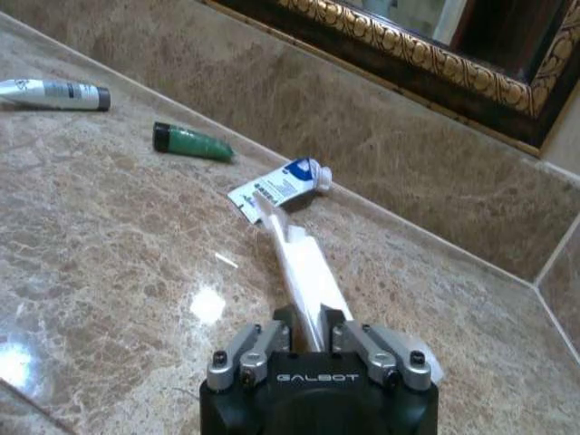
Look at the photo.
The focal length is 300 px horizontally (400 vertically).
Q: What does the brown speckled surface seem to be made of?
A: Polished stone, such as marble
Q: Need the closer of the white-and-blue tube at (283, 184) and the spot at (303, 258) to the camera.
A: The spot at (303, 258)
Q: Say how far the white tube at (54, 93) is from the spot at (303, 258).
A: 33.5 centimeters
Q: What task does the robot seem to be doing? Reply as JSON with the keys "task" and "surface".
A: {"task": "handling a white item held in the gripper", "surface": "countertop"}
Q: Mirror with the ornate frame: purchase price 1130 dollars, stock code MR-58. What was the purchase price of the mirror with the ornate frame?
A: The mirror's purchase price was 1130 dollars.
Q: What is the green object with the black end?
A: It is a small squeeze tube with a black cap.
